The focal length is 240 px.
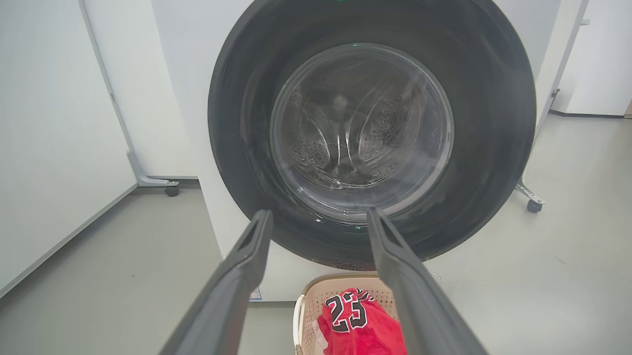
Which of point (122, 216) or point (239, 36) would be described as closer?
point (239, 36)

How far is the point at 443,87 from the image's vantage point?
0.328 meters

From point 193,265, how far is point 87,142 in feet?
1.666

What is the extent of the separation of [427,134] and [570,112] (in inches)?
133.23

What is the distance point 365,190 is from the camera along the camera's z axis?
0.479 meters

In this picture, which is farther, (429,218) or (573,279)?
(573,279)

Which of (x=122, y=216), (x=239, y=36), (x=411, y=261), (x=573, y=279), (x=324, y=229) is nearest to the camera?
(x=411, y=261)

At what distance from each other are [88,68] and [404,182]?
0.974m

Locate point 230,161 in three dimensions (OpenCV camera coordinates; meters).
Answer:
(-0.139, -0.019, 0.393)

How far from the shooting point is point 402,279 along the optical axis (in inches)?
2.83

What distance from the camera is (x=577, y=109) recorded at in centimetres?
249.1

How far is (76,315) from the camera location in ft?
1.864

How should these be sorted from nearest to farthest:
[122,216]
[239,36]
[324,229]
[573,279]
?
[239,36]
[324,229]
[573,279]
[122,216]

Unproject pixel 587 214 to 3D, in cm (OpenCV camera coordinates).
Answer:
(111.0, 16.5, 94.8)

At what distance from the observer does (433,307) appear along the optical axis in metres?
0.061

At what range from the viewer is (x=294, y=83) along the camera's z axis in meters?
0.376

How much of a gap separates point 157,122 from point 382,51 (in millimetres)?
883

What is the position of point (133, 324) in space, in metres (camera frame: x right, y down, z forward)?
(-0.437, 0.358, 0.559)

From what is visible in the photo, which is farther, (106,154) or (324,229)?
(106,154)

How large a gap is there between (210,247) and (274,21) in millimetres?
708

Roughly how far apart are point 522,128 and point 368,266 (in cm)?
32.5

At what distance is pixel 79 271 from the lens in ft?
2.233

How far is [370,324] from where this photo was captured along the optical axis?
1.347 ft
